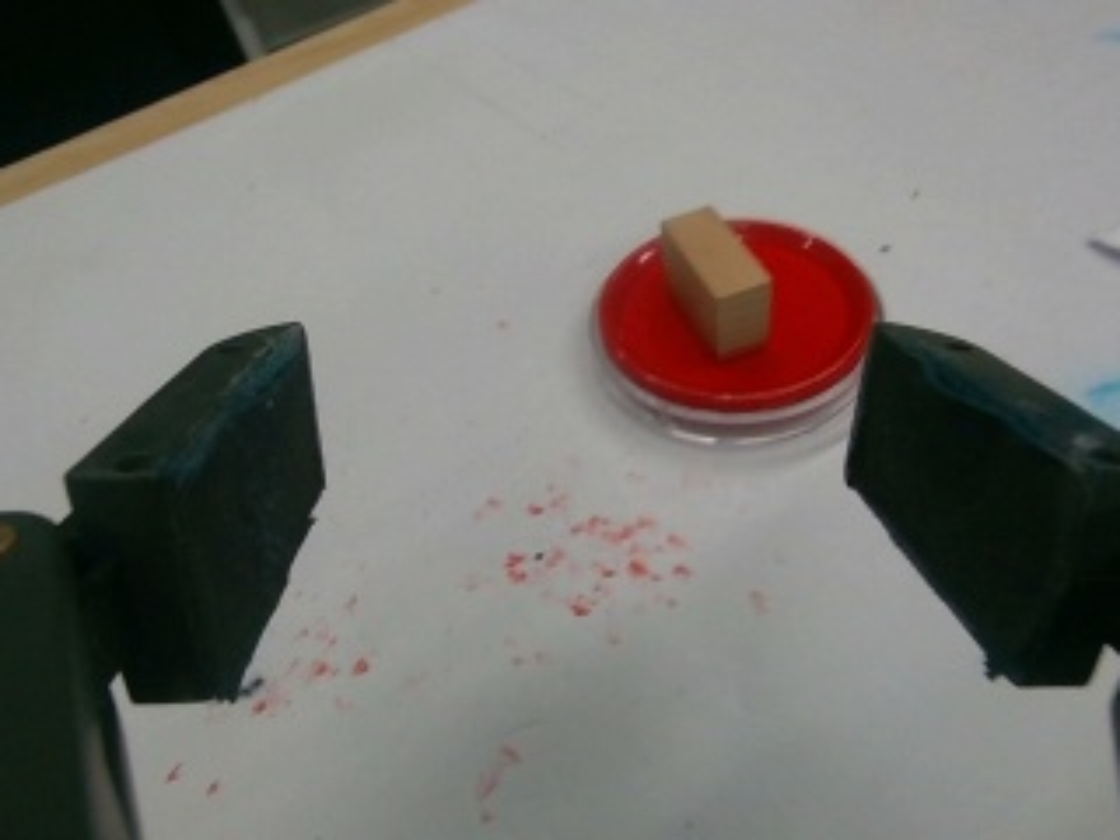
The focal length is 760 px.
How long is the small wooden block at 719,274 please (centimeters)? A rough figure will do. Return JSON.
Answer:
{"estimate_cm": 4}
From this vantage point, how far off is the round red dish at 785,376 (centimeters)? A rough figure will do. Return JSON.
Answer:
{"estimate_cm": 19}
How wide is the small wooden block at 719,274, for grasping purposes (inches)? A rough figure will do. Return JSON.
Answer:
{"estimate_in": 1}
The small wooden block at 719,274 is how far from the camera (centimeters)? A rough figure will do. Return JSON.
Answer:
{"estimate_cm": 19}
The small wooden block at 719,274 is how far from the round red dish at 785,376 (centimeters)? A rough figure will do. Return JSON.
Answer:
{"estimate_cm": 3}
